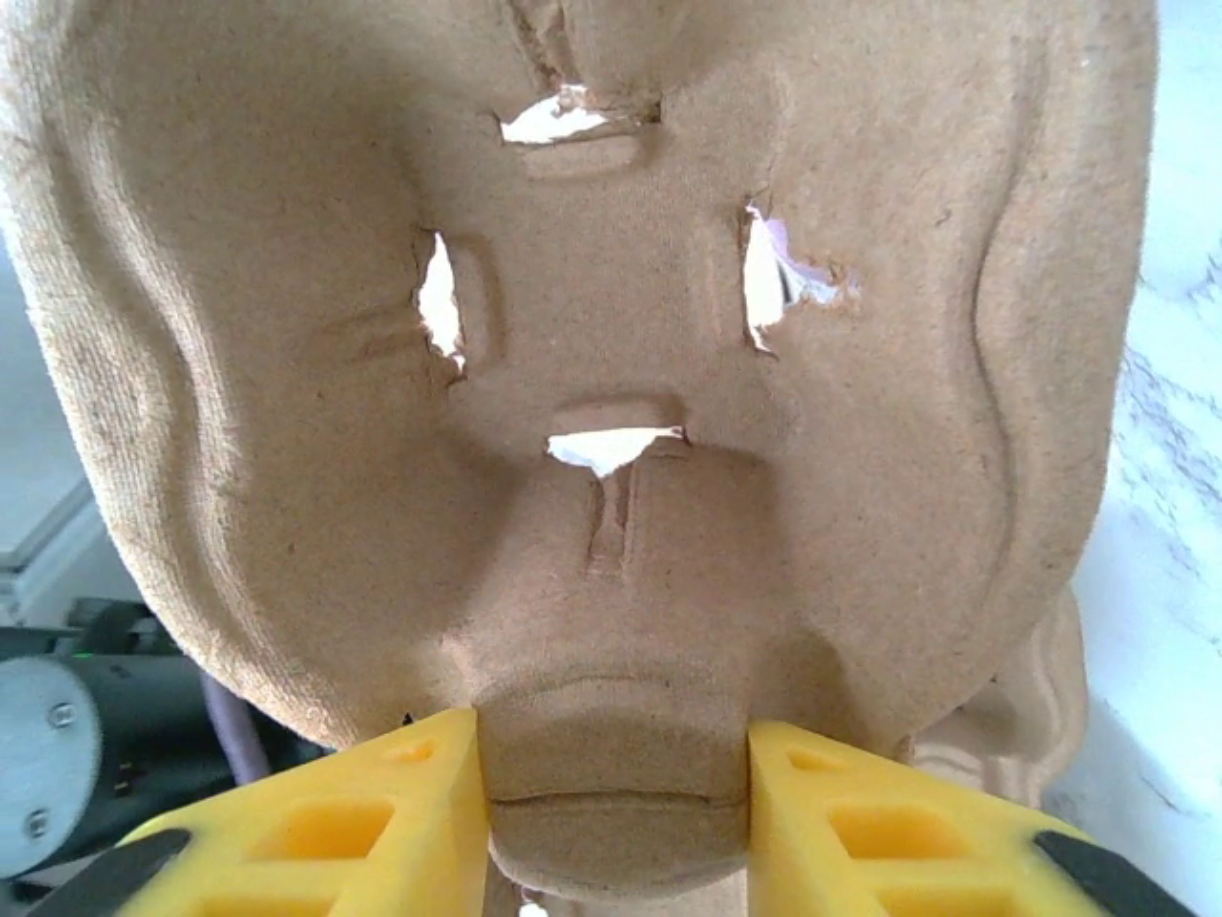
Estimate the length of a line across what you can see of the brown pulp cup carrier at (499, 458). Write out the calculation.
Real span ≈ 10.5 cm
Endpoints: (83, 458), (1106, 458)
Apparent span = 1106 - 83 = 1023 px
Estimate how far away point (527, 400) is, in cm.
11.5
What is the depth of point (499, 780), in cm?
8.8
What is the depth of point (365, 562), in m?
0.097
